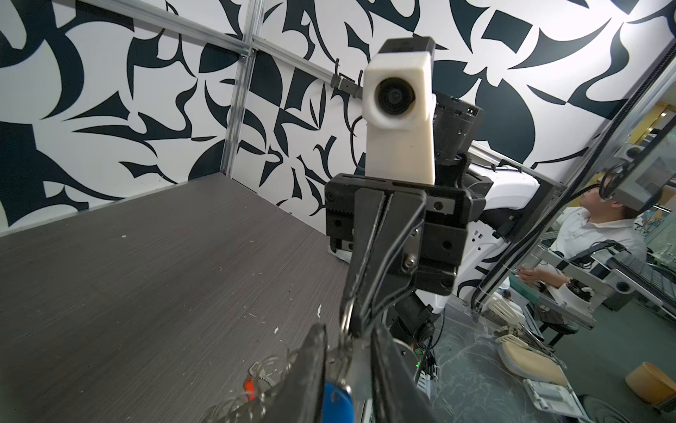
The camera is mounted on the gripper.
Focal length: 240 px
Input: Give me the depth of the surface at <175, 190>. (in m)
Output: 0.714
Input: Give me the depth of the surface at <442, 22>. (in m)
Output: 0.621
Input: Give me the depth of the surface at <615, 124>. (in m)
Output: 0.562
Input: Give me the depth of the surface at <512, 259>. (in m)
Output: 0.709
